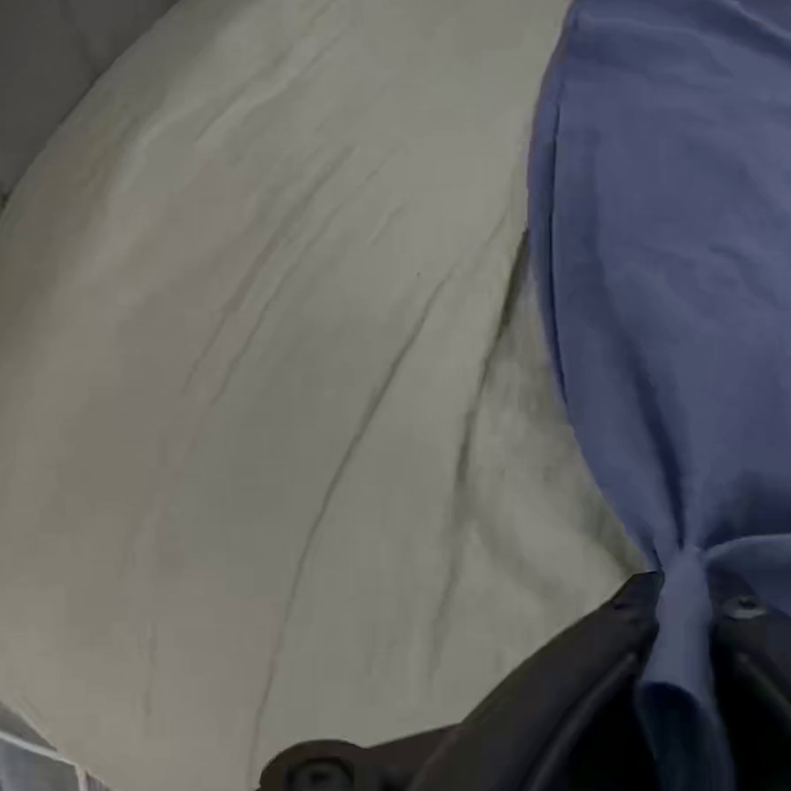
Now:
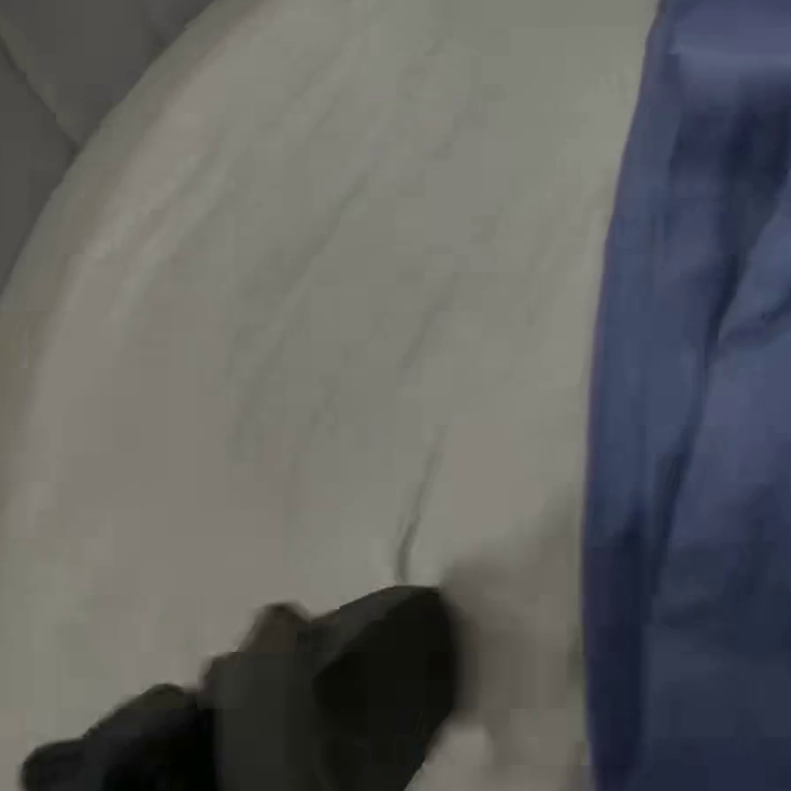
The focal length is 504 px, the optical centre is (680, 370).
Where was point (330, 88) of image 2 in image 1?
[392, 42]
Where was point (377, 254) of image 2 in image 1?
[450, 110]
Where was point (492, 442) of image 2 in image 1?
[515, 166]
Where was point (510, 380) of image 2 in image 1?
[522, 148]
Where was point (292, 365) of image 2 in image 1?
[404, 150]
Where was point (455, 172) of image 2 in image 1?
[487, 81]
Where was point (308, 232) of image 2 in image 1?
[403, 103]
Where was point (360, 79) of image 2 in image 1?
[413, 39]
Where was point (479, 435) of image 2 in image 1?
[509, 164]
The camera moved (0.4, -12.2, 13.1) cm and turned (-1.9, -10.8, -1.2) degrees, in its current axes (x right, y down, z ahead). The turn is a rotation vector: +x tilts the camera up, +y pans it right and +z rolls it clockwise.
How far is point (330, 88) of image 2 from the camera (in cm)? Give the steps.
Match in image 1: (392, 42)
Lens distortion: too large to triangulate
Estimated depth ≈ 15.4 cm
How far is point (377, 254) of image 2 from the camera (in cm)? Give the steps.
Match in image 1: (450, 110)
Lens distortion: too large to triangulate
Estimated depth ≈ 11.7 cm
